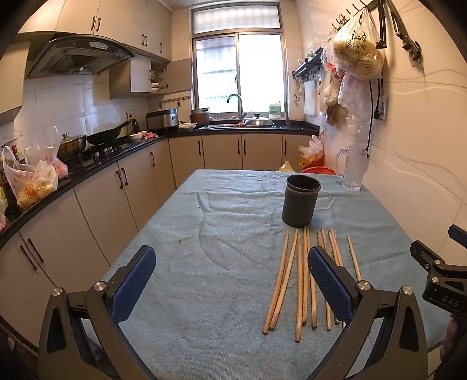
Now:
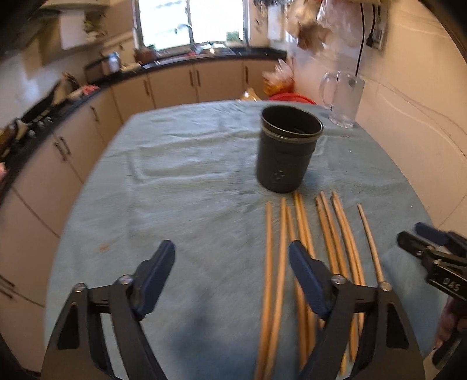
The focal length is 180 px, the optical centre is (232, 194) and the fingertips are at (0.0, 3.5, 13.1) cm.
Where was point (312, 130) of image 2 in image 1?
[314, 187]
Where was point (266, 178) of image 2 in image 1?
[287, 217]
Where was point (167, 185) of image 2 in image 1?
[227, 216]
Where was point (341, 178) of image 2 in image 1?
[339, 222]
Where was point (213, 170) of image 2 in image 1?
[256, 212]
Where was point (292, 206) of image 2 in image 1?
[302, 234]
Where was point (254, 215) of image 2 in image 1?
[278, 236]
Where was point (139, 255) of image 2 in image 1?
[205, 247]
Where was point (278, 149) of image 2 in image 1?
[294, 199]
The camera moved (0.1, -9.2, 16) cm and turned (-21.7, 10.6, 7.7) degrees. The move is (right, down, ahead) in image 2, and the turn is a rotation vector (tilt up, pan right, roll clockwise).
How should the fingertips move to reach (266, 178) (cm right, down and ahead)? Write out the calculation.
In image 1: (287, 217)
Lens distortion: small
With the camera's turn undone = (287, 217) rotated by (21.7, -10.6, -7.7) degrees = (251, 143)
Shift in y = 143 - 178 = -35 px
Pixels from centre = 143 - 194 = -51 px
Depth = (focal length * move down - pixels from centre * move ahead) / shift = (180 * (-9.2) - (-51) * 16) / (-35) = (-1656 - (-816)) / (-35) = -840 / (-35) = 24.0 cm
Right of the camera: about 4.6 cm
Down from the camera: about -2.3 cm
From the fingertips = (right, down, depth) - fingertips = (4.6, -2.3, 24.0) - (0.0, 3.5, 13.1) = (4.6, -5.8, 10.9) cm
Between the fingers? no
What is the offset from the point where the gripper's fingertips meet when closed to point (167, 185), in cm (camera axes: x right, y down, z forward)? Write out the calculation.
In image 1: (227, 216)
Lens distortion: small
With the camera's turn undone = (227, 216) rotated by (21.7, -10.6, -7.7) degrees = (191, 149)
Shift in y = 149 - 185 = -36 px
Pixels from centre = 149 - 194 = -45 px
Depth = (focal length * move down - pixels from centre * move ahead) / shift = (180 * (-9.2) - (-45) * 16) / (-36) = (-1656 - (-720)) / (-36) = -936 / (-36) = 26.0 cm
Right of the camera: about -9.8 cm
Down from the camera: about -1.4 cm
From the fingertips = (right, down, depth) - fingertips = (-9.8, -1.4, 26.0) - (0.0, 3.5, 13.1) = (-9.8, -4.9, 12.9) cm
Between the fingers? no
